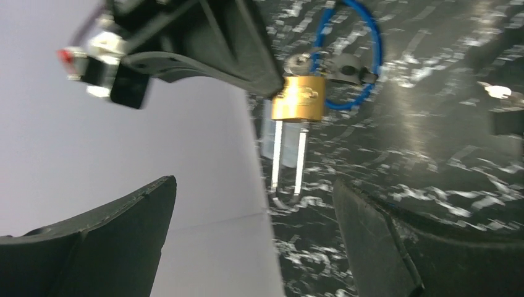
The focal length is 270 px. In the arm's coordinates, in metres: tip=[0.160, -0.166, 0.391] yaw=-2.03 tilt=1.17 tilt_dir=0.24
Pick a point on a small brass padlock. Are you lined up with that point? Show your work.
Small brass padlock: at (299, 101)
Where the gripper would land if it went straight down: (490, 149)
Offset right in the image ≈ 0.004 m
Offset up in the image ≈ 0.046 m
Image right, in the arm's axes = (cos(yaw), sin(yaw)) = (cos(-2.03), sin(-2.03)) = (-0.443, -0.896)
Image up, in the arm's axes = (-sin(yaw), cos(yaw)) = (0.896, -0.443)
Move = offset right × image right + offset up × image up = 0.004 × (-0.443, -0.896) + 0.046 × (0.896, -0.443) = (0.039, -0.024) m
Goal = tip + move = (0.160, -0.166) + (0.039, -0.024) = (0.199, -0.190) m
Length of the move = √(0.039² + (-0.024)²) = 0.046 m
Lined up (within 0.02 m)? 0.046 ≥ 0.02, so no
